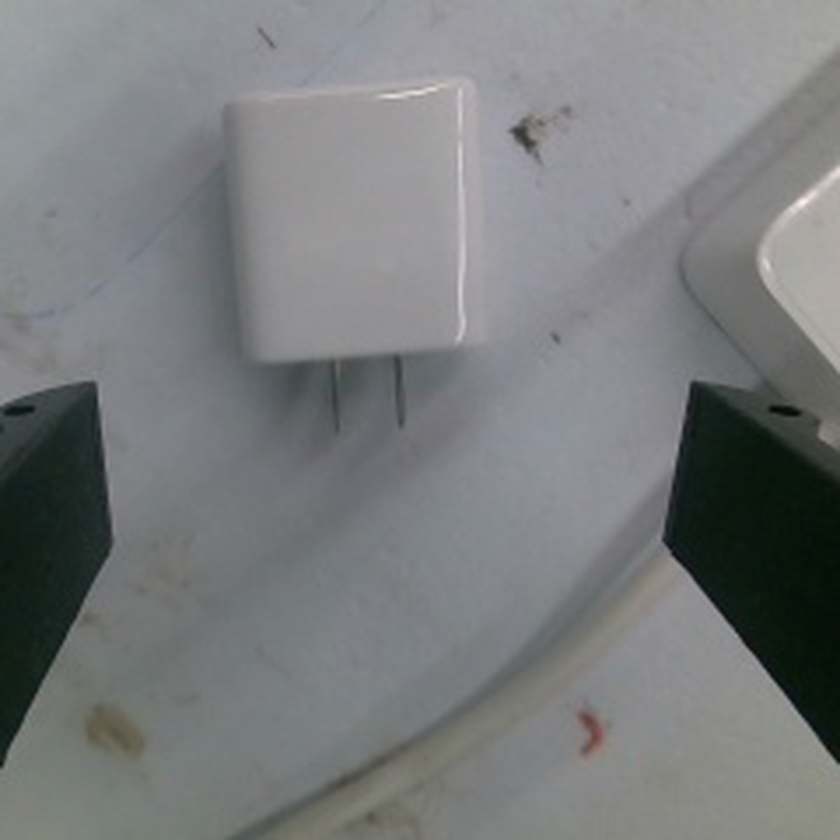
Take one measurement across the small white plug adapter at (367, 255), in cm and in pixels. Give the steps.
Actual size: about 4.4 cm
Edges: (234, 264), (482, 248)
Size in the image = sqrt((482 - 234)^2 + (264 - 248)^2) = 249 px
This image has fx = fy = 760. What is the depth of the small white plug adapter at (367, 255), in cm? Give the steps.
Depth = focal length * actual size / size in the image = 760 * 4.4 / 249 = 13.4 cm
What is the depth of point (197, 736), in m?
0.18
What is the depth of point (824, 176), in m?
0.13
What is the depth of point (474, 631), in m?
0.17
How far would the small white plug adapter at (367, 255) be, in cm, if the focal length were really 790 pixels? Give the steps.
Depth = focal length * actual size / size in the image = 790 * 4.4 / 249 = 14.0 cm
